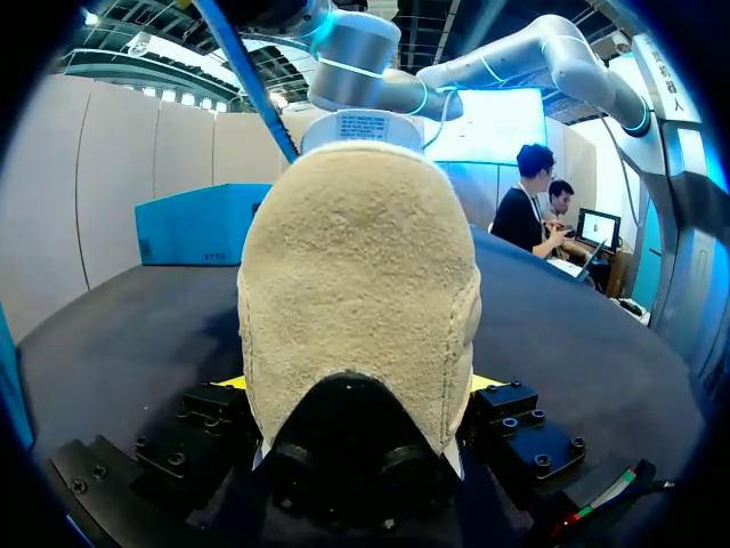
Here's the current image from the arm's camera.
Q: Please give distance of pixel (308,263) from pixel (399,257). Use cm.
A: About 2.3 centimetres, straight-line.
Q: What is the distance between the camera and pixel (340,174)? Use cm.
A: Roughly 5.6 centimetres from the viewpoint.
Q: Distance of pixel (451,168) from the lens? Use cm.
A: That's 187.4 centimetres.
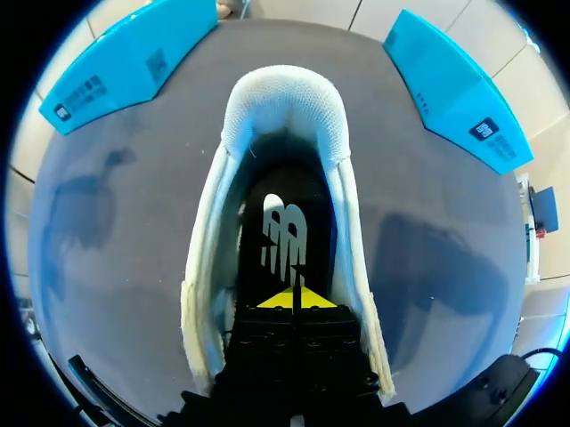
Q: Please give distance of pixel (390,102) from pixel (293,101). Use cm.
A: About 25.3 centimetres, straight-line.
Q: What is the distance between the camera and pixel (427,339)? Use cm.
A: Roughly 15.6 centimetres from the viewpoint.
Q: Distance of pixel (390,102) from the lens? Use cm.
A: That's 21.8 centimetres.
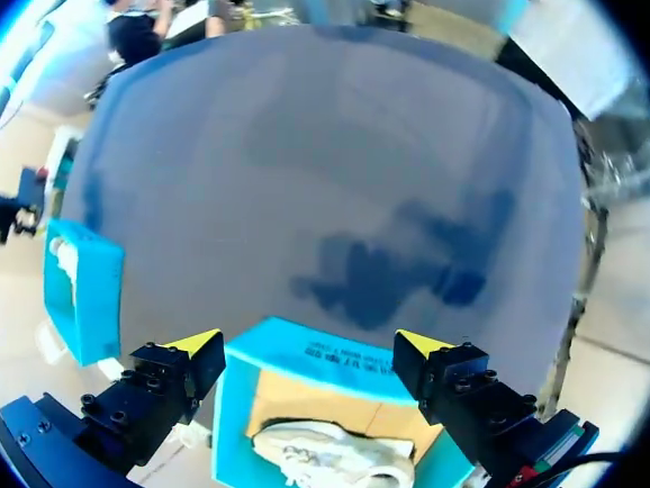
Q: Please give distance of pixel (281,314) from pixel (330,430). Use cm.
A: About 22.2 centimetres, straight-line.
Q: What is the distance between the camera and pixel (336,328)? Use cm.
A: Roughly 34.4 centimetres from the viewpoint.
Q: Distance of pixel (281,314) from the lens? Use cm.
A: That's 35.6 centimetres.
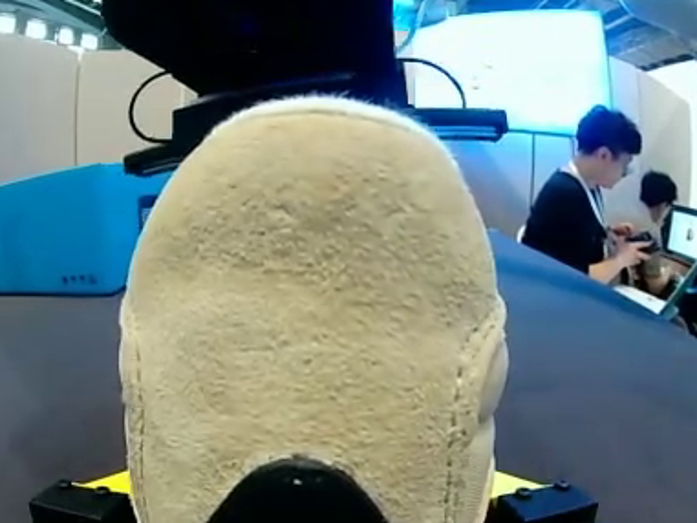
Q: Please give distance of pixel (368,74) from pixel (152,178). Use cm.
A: About 41.1 centimetres, straight-line.
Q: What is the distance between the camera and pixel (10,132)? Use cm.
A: Roughly 140.8 centimetres from the viewpoint.
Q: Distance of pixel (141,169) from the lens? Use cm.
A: That's 13.2 centimetres.
